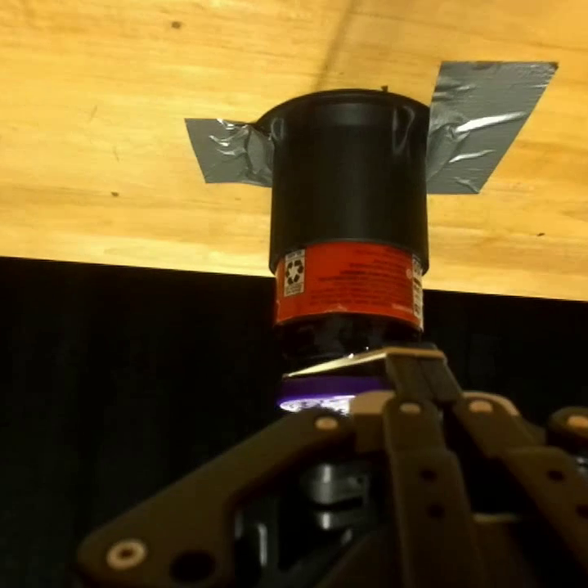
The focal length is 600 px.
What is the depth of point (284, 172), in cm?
28.7
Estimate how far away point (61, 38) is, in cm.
24.1
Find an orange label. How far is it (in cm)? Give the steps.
Pixel: (342, 276)
Endpoints: (276, 281), (421, 287)
Apparent size = √((421 − 276)² + (287 − 281)²) = 145 px
Actual size ≈ 6.8 cm
Distance from the camera = focal length × actual size ÷ apparent size = 600 × 6.8 ÷ 145 = 28.1 cm
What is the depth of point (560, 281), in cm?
53.2
